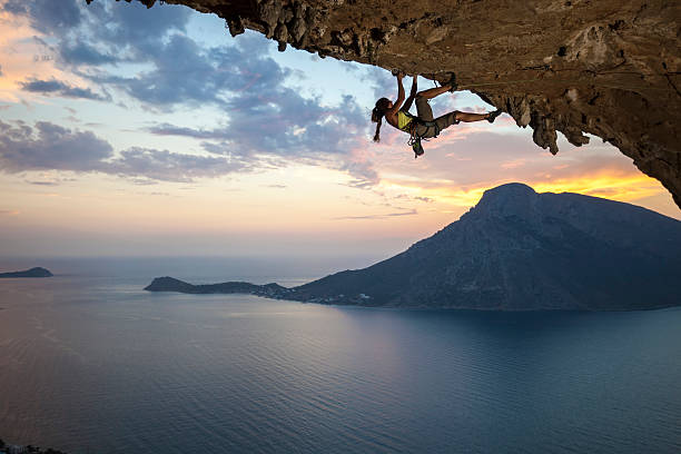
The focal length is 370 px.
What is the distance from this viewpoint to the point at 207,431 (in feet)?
98.7

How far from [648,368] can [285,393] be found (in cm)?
4401

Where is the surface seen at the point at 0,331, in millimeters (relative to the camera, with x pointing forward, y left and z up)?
(65000, 60160, -18412)

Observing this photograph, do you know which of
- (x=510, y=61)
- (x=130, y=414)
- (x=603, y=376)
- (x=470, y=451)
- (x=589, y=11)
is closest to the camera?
(x=589, y=11)

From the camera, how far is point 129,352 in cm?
5203

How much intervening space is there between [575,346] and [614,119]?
6472 cm

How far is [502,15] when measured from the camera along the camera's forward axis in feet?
13.2

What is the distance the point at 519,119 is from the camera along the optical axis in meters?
6.47

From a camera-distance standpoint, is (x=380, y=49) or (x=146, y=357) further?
(x=146, y=357)

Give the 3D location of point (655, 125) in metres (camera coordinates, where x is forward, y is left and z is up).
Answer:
(6.07, -5.22, 1.68)

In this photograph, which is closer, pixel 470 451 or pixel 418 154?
pixel 418 154

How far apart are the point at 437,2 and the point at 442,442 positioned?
32.2 meters

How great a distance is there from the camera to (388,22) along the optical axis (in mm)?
4297

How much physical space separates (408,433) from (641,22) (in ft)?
106

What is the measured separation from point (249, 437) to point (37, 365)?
34.2 m

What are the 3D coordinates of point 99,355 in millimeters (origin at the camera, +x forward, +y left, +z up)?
(50219, 32939, -17572)

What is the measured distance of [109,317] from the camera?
260ft

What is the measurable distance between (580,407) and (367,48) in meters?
42.3

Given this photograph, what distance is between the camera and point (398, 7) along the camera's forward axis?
13.1 feet

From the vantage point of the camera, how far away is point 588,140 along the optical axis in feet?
22.3

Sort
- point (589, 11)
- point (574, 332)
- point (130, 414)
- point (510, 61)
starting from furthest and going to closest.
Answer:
point (574, 332)
point (130, 414)
point (510, 61)
point (589, 11)

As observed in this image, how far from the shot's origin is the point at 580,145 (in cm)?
686

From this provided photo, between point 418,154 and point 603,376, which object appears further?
point 603,376
